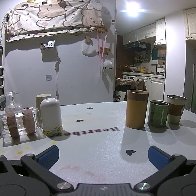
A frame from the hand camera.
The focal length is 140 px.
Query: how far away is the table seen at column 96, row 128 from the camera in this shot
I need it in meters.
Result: It's 0.444 meters away.
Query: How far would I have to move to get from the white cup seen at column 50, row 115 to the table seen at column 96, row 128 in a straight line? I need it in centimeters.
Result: Roughly 15.6 centimeters in a straight line.
